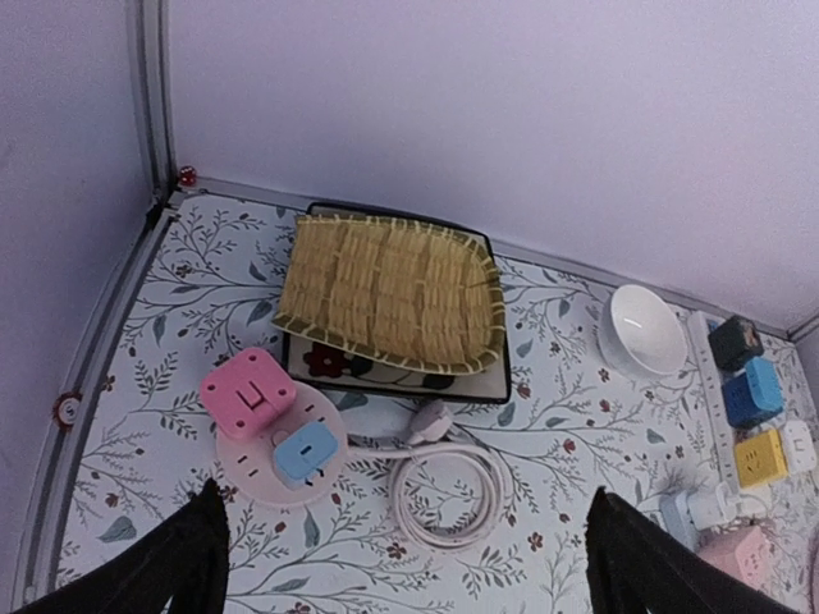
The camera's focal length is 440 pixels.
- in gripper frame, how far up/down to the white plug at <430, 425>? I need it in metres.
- The gripper should go 0.149 m down.
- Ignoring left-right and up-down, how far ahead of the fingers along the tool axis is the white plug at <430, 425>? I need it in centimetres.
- About 20.2 cm along the axis.
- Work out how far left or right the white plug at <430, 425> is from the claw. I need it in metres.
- Approximately 0.019 m to the right.
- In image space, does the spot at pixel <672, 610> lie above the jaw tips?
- No.
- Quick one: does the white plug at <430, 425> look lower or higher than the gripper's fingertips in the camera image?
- In the camera image, the white plug at <430, 425> appears higher than the gripper's fingertips.
